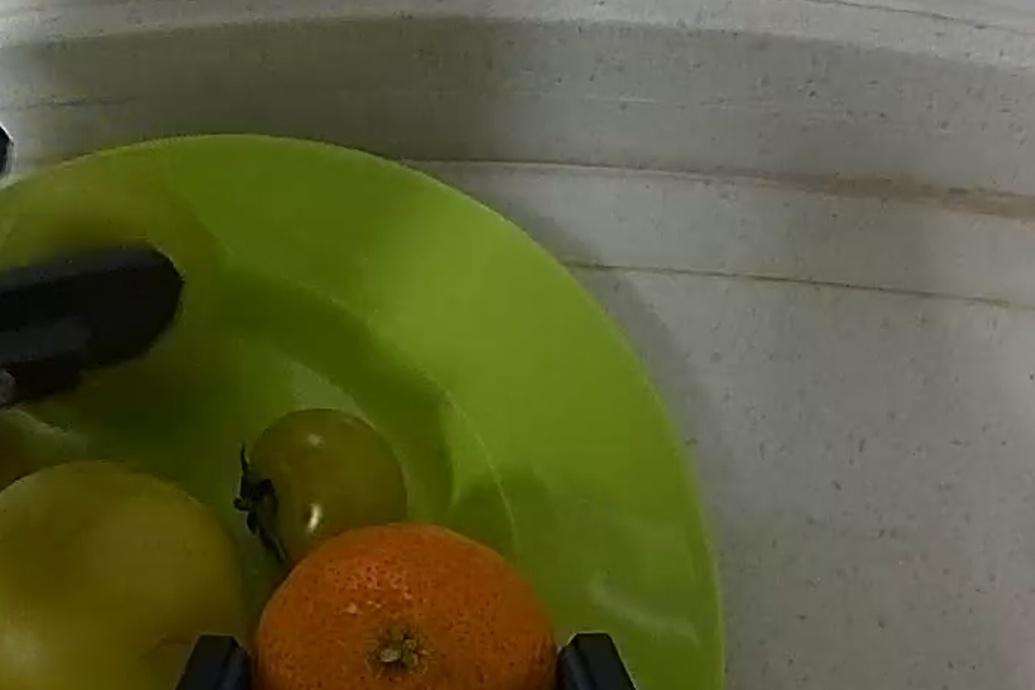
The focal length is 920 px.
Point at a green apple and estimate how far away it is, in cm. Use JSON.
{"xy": [87, 611], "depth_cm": 12.5}
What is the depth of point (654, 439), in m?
0.15
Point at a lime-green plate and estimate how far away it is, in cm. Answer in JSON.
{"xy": [633, 431], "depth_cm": 15.2}
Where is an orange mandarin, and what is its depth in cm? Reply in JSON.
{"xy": [403, 683], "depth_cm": 10.3}
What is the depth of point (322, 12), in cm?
18.5
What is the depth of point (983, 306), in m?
0.18
